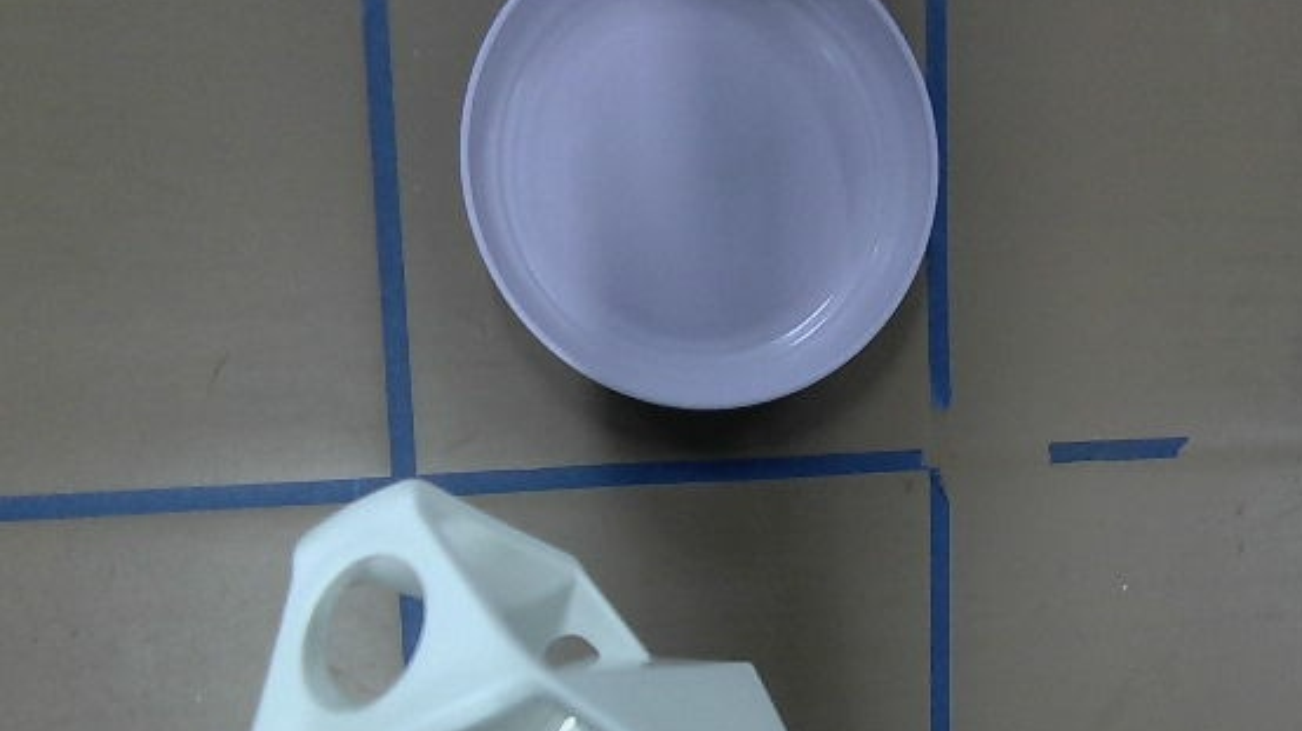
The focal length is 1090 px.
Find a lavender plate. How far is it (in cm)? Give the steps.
Location: (701, 153)
Edge pixels: (459, 162), (938, 162)
Apparent span = 938 - 459 = 479 px
Actual span ≈ 20.6 cm
Depth = focal length × actual span / apparent span = 1090 × 20.6 / 479 = 46.9 cm
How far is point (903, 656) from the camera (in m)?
0.527
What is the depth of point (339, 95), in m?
0.429
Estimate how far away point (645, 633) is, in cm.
49.0
